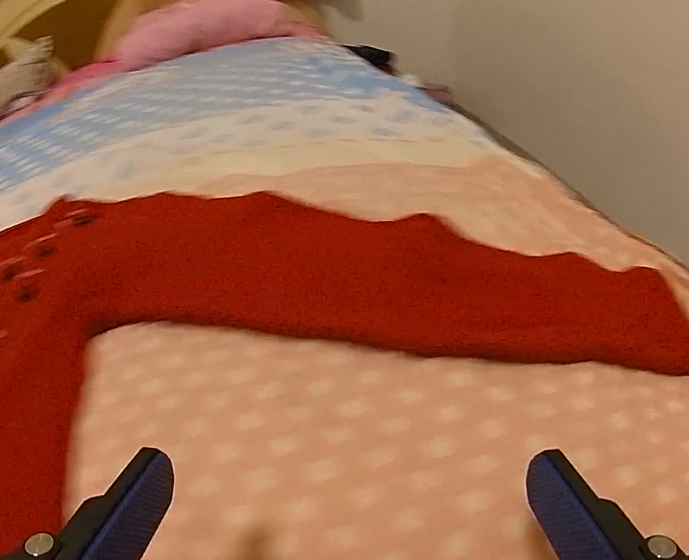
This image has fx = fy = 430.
Range to the point at (396, 354)? Report lengths in centimetres.
20.8
how far is it the point at (346, 71) to the point at (11, 388)
Report lengths in centimetres.
68.1
Which is nearer in depth, the point at (346, 71) or the point at (11, 388)?
point at (11, 388)
Let me check the distance from the point at (106, 5) to the point at (101, 129). Report lengths in centimetres.
121.6
What distance is there between the point at (396, 354) and the point at (272, 514)? Report lengths in centimetres.
9.7
Looking from the camera, how much further away is the point at (106, 5) than the point at (272, 514)? Report lengths in centimetres.
114.6
From the camera, how far is the point at (101, 129)? Report lengths in centimetres.
62.6
Work out how far the point at (287, 523) is from the camera's viewpoint. Report lengths in centimetres.
14.2
